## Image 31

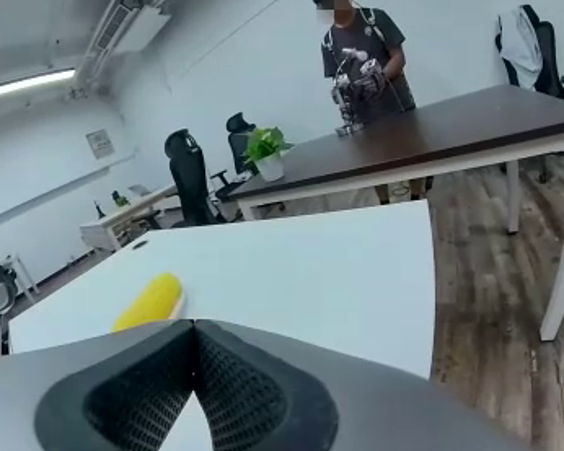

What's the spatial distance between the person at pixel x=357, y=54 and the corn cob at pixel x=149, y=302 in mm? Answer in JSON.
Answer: {"value_mm": 1452}
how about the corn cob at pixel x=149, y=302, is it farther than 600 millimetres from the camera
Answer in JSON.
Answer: {"value": false}
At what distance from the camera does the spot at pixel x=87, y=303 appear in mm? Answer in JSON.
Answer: {"value_mm": 466}
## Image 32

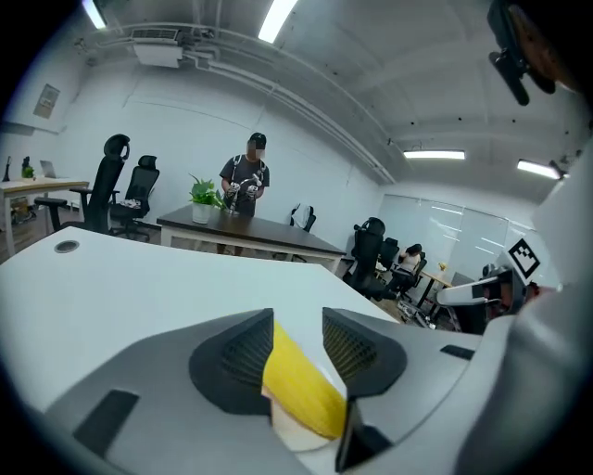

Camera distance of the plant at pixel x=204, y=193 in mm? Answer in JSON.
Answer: {"value_mm": 580}
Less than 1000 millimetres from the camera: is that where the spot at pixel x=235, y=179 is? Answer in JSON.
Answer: {"value": false}
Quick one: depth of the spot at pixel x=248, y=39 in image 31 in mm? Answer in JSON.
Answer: {"value_mm": 2455}
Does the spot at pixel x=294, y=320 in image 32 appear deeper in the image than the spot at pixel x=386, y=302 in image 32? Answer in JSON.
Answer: {"value": false}
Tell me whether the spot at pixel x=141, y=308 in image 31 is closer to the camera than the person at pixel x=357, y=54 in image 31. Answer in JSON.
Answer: {"value": true}
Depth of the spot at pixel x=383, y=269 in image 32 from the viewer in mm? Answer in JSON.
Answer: {"value_mm": 2585}
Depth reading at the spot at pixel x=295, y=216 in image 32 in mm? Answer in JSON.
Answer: {"value_mm": 2783}
